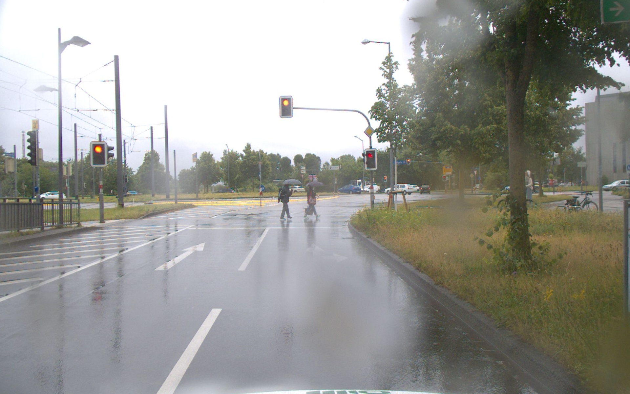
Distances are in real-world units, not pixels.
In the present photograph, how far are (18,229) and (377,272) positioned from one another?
50.7 feet

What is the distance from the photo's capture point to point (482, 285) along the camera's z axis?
22.6ft

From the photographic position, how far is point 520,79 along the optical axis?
8030mm

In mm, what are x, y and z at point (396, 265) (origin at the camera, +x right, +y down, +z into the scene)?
(1486, 1325, 10300)

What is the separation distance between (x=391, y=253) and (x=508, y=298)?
6.12m

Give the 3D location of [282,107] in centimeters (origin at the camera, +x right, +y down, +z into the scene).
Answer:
(-180, -394, 2539)

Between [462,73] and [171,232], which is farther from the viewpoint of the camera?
[171,232]

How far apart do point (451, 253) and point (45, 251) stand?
31.0 feet

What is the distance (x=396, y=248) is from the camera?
38.1 feet

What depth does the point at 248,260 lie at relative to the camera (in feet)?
36.5

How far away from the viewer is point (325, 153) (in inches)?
2462

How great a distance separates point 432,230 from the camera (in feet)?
45.3

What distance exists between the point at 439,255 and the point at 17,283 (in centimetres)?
712

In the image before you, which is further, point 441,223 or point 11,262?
point 441,223

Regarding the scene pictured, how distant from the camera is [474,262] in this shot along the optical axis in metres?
8.91

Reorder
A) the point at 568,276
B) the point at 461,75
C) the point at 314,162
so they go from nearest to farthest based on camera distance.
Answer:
the point at 568,276 < the point at 461,75 < the point at 314,162

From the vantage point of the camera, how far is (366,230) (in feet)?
53.9

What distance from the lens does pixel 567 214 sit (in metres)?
17.0

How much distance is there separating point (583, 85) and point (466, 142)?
24.2 meters

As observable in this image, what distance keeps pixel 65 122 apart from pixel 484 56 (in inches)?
734

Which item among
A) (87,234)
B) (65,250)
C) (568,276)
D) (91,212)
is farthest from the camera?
(91,212)

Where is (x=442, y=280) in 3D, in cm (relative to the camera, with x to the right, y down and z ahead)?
(182, 124, 792)

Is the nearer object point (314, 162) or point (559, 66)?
point (559, 66)
